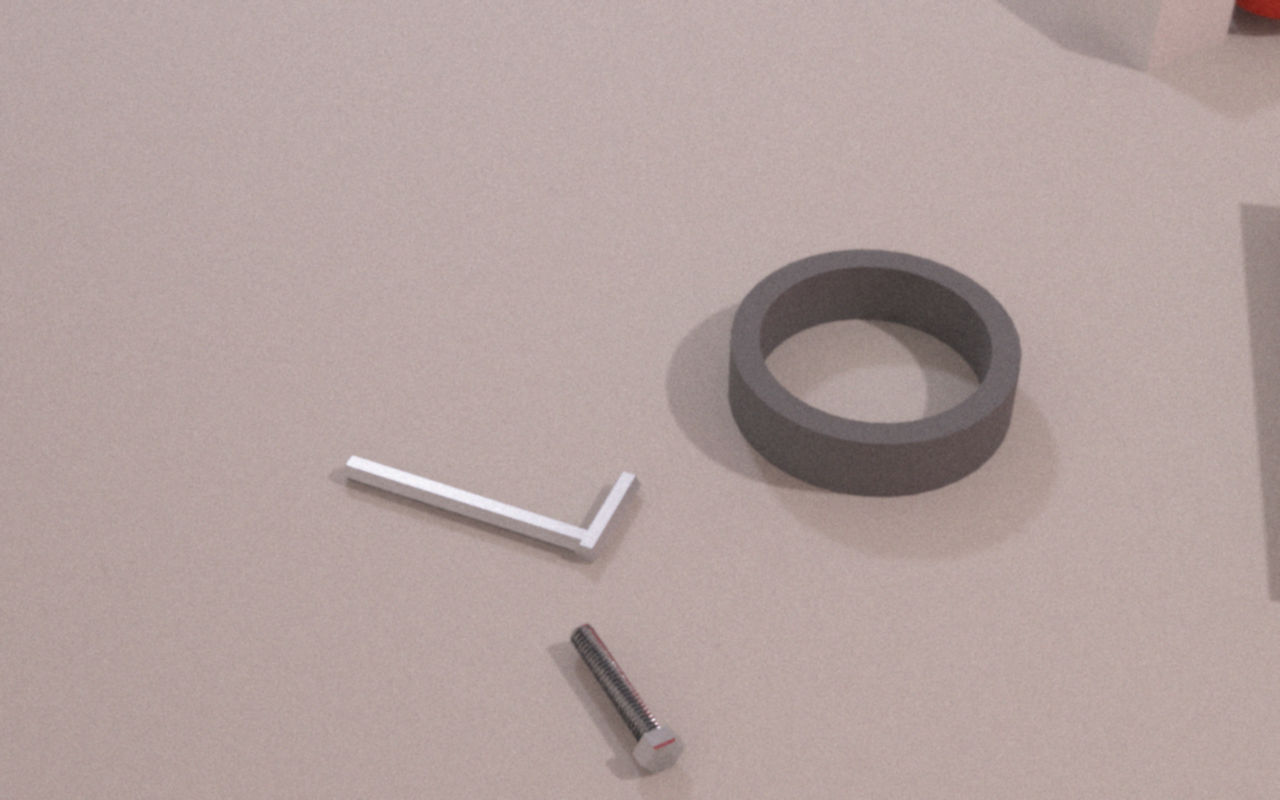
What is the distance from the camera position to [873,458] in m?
0.639

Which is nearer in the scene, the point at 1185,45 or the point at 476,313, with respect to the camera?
the point at 476,313

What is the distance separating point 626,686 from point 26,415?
23.2cm

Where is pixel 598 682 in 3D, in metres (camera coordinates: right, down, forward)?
(-0.012, 0.082, 0.591)

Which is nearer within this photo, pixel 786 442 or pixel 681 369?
pixel 786 442

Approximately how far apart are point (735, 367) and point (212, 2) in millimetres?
325

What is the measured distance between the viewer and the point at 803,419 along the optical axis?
642 mm

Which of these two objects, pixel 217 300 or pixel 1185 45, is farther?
pixel 1185 45

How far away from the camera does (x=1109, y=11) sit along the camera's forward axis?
82.5 cm

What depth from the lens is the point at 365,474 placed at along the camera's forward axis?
649 mm

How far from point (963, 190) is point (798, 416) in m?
0.164

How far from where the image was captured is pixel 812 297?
699 mm

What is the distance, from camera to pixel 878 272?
69.7 centimetres

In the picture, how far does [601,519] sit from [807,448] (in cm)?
6.9

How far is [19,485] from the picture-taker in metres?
0.653

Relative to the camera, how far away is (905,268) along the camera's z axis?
2.280ft

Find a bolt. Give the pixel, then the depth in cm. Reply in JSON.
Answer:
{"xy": [628, 703], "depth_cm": 57.9}

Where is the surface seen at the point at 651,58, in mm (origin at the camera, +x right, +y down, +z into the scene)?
(5, -138, 827)
